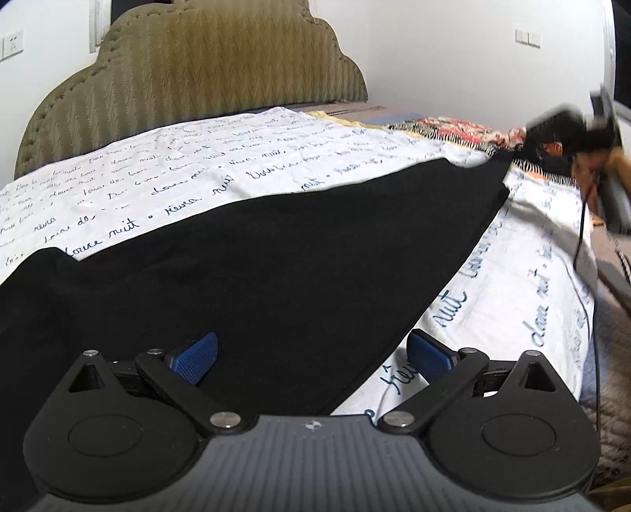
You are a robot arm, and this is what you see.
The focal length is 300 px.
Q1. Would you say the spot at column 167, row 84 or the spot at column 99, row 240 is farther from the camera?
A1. the spot at column 167, row 84

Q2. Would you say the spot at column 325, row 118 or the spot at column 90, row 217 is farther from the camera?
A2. the spot at column 325, row 118

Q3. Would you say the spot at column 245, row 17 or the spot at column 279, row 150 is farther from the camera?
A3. the spot at column 245, row 17

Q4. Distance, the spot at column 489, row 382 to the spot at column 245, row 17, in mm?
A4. Best guess: 1453 mm.

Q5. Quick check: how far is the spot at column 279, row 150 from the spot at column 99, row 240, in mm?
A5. Around 317 mm, point to point.

